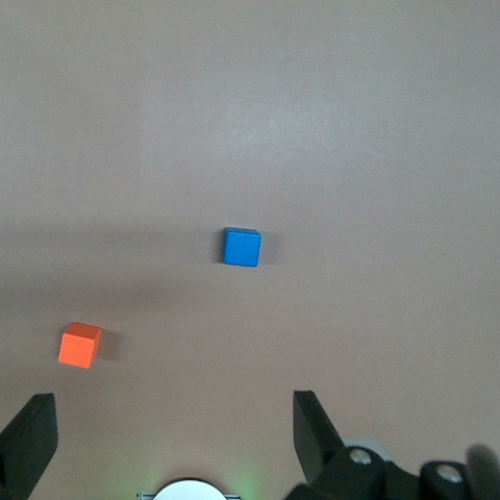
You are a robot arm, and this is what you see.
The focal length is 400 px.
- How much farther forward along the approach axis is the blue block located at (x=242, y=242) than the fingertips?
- 42.9 cm
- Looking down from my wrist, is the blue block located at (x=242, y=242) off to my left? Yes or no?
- no
